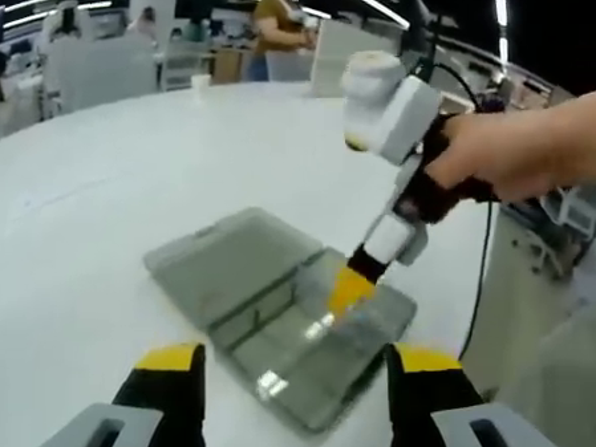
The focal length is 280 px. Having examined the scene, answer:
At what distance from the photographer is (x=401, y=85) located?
6.79 inches

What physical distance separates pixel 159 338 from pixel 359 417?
19.4 cm

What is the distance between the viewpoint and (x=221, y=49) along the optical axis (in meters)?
3.625

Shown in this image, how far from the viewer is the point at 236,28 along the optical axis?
380.1 cm

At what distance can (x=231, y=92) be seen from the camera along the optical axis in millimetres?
1033

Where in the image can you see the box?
(255, 283)

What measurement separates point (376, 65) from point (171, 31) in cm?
411.1

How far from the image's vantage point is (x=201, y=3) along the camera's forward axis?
9.095ft

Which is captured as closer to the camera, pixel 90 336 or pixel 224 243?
pixel 90 336

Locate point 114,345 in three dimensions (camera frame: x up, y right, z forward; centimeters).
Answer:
(-11.4, -17.1, 20.6)

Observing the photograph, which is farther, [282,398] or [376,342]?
[376,342]

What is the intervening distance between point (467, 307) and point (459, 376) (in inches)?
12.43

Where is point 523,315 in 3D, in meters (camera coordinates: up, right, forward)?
(-0.623, 1.556, 1.403)

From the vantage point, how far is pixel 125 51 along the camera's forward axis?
0.901 m

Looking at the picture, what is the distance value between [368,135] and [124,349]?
0.275 meters

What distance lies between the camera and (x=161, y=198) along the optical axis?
0.398m

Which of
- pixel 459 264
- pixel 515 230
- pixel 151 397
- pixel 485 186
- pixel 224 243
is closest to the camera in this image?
pixel 151 397

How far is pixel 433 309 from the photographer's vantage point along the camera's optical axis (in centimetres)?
31.3
